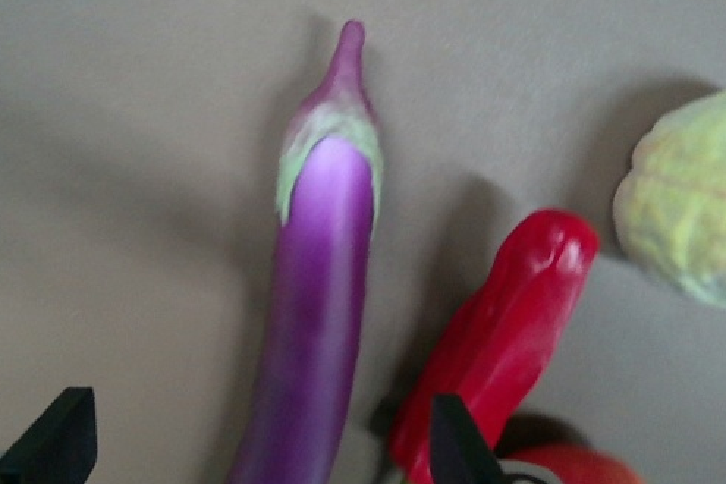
Which way would a fan aimed from the chili at <509, 336> at the eggplant at <319, 336> push the air, right or left as seen by the camera?
Answer: left
If the chili at <509, 336> is dragged toward the eggplant at <319, 336>, which side of the chili at <509, 336> leads, left or right?
Answer: left
